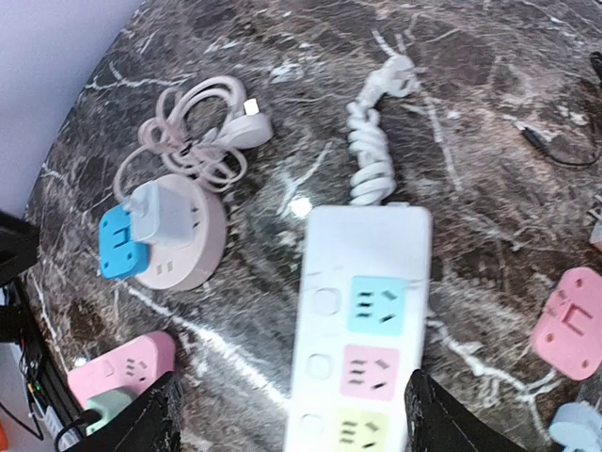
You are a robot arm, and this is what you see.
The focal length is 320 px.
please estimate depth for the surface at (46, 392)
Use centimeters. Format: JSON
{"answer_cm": 34.6}
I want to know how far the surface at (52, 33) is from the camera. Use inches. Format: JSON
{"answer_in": 14.7}
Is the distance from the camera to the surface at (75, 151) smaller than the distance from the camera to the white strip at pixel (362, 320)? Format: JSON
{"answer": false}
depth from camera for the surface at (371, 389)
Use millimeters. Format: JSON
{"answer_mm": 173}
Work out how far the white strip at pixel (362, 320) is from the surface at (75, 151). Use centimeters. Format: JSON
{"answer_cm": 46.9}
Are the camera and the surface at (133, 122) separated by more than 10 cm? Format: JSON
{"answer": true}
